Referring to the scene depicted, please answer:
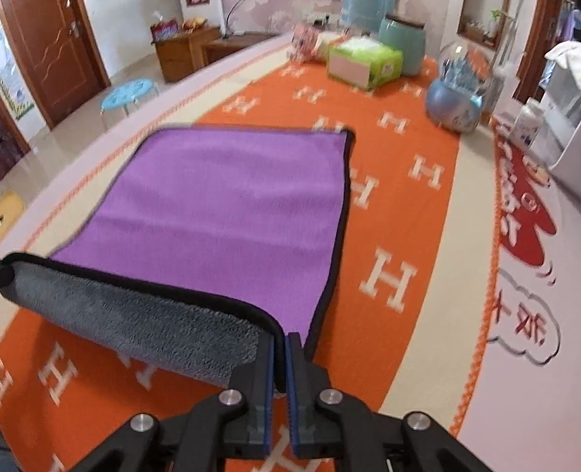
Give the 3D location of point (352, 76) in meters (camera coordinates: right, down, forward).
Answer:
(0.115, -0.299, 0.464)

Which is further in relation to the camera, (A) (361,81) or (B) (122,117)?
(B) (122,117)

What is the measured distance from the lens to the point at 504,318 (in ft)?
0.706

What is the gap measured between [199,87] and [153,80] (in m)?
2.623

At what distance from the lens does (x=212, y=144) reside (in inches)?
13.84

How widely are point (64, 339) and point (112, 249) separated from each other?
0.109 m

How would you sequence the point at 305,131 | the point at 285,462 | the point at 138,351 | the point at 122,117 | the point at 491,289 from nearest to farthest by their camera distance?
1. the point at 138,351
2. the point at 285,462
3. the point at 491,289
4. the point at 305,131
5. the point at 122,117

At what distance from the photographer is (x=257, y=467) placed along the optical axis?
0.495 feet

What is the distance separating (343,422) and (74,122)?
3.176m

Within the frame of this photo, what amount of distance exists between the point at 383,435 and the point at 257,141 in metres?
0.345

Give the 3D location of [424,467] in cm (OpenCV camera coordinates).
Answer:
(3.1, 5.0, 4.3)

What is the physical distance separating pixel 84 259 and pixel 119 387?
0.149 meters

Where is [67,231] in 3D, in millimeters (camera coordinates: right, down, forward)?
(-280, -14, 280)

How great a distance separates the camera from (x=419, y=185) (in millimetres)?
314

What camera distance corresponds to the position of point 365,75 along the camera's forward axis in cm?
44.3

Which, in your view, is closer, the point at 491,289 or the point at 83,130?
the point at 491,289

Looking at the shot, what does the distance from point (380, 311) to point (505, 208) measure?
25.1 cm

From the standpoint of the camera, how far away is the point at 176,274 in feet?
0.788

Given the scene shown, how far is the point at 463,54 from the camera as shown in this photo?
31.3cm

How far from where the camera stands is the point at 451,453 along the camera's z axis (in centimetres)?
4.5

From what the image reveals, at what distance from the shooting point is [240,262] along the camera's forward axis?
0.813 feet

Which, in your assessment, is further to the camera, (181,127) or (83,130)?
(83,130)

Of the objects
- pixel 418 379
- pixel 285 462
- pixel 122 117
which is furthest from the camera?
pixel 122 117
